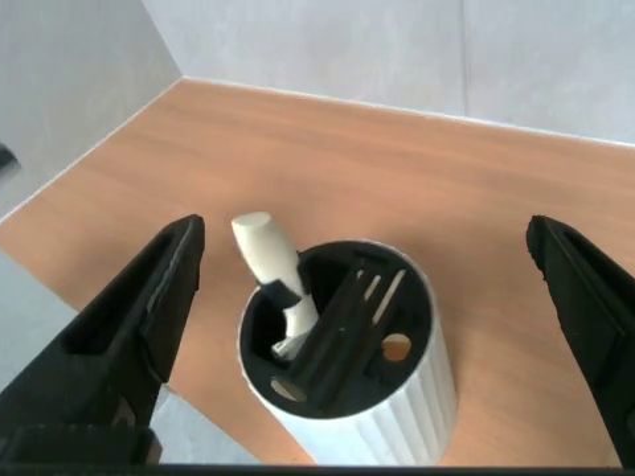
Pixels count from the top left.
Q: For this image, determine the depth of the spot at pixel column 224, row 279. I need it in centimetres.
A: ~67.6 centimetres.
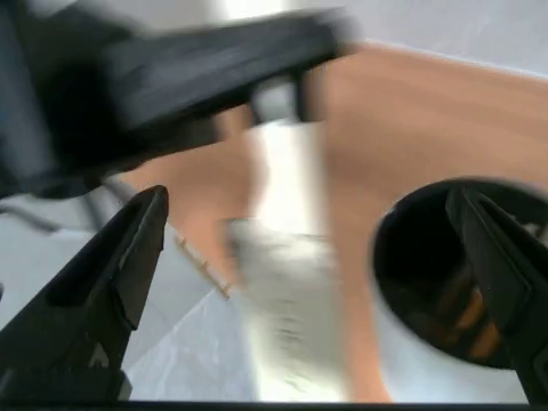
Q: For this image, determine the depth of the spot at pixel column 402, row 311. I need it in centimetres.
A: ~24.8 centimetres.
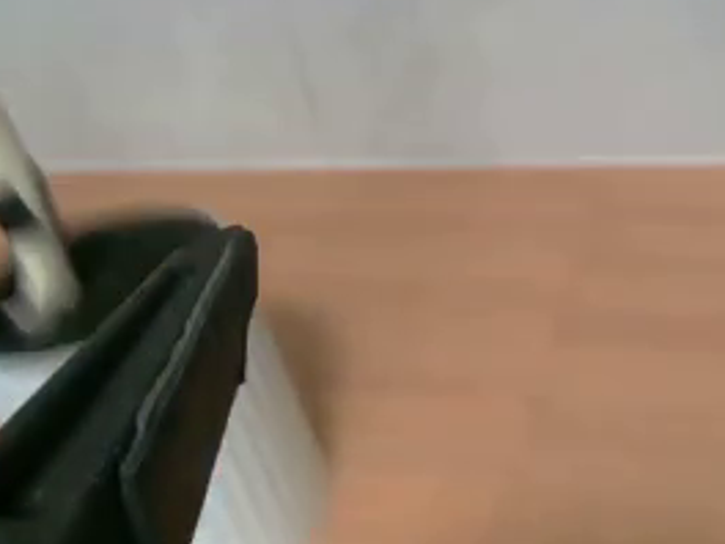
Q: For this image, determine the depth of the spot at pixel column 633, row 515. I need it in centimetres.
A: ~53.6 centimetres.
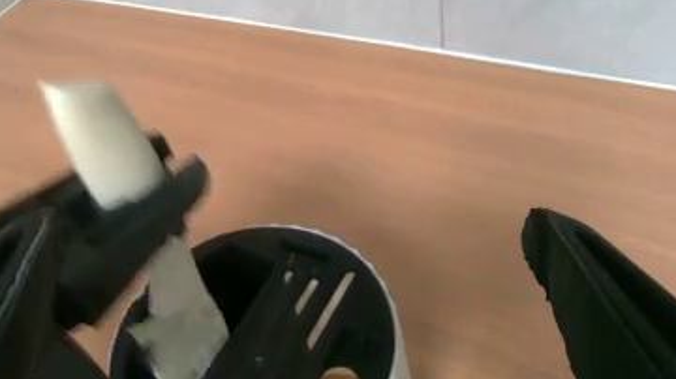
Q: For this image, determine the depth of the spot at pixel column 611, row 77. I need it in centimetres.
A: ~68.5 centimetres.
